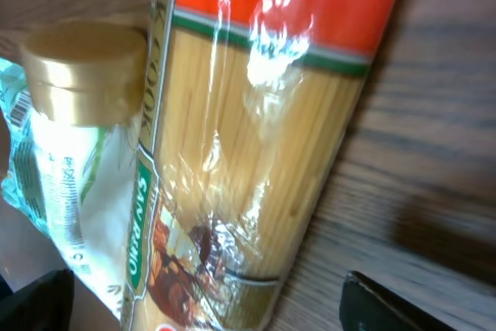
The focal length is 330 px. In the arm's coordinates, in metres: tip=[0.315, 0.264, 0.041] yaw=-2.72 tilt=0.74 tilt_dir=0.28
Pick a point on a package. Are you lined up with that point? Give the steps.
Package: at (263, 49)
Spot straight below the gripper: (261, 247)
Gap right in the picture ≈ 0.000 m
Gap up in the picture ≈ 0.065 m
Picture right, in the arm's axes = (cos(yaw), sin(yaw)) = (cos(-2.72), sin(-2.72)) = (-0.912, -0.409)
Picture up, in the arm's axes = (-sin(yaw), cos(yaw)) = (0.409, -0.912)
Move = gap right × picture right + gap up × picture up = 0.000 × (-0.912, -0.409) + 0.065 × (0.409, -0.912) = (0.027, -0.059) m
New position = tip + move = (0.315, 0.264) + (0.027, -0.059) = (0.342, 0.205) m
Distance to move = √(0.027² + (-0.059)²) = 0.065 m
Lined up (within 0.02 m)? 0.065 ≥ 0.02, so no
